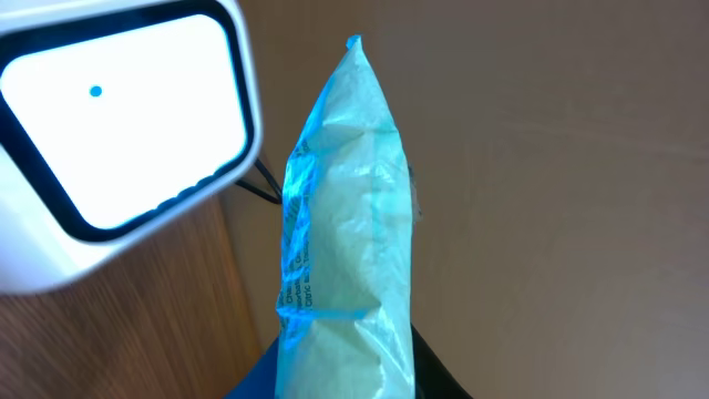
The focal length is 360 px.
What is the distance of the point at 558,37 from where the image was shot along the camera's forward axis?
0.175 meters

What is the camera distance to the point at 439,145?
0.746 feet

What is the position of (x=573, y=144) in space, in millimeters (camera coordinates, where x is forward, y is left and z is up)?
(202, -126, 30)

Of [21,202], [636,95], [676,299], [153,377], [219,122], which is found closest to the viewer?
[21,202]

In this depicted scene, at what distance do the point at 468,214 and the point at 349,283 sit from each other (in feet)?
0.667

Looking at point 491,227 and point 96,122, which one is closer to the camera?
point 96,122

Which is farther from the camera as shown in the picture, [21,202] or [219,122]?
[219,122]

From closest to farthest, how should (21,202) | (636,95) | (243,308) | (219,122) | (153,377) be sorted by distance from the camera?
(21,202) → (219,122) → (636,95) → (153,377) → (243,308)

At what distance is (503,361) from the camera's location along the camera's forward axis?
0.331 m

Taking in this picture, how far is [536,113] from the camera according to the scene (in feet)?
0.651

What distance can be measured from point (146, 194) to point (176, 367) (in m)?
0.229

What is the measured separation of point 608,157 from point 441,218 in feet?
0.347

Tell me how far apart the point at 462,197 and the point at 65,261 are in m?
0.213

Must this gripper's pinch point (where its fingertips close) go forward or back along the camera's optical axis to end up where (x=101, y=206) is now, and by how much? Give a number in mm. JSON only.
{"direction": "forward", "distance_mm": 32}

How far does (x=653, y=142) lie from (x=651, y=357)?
0.627 ft

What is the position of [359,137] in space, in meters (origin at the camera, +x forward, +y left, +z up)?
(0.074, -0.002, 0.012)

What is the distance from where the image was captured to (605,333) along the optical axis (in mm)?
276

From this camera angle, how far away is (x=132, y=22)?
0.112 m

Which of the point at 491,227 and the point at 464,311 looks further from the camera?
the point at 464,311

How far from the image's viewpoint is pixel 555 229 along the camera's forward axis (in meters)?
0.236

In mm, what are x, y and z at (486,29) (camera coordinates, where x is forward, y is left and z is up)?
(183, -69, 87)

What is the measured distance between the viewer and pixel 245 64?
15.4cm

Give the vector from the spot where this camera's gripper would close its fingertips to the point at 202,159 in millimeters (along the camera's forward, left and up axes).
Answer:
(60, 64, 52)

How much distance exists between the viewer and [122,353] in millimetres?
240

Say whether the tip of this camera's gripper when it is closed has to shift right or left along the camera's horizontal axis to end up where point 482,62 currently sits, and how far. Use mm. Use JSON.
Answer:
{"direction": "right", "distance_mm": 71}

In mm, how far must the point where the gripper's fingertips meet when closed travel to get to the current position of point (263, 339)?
399

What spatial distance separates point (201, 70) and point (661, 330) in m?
0.342
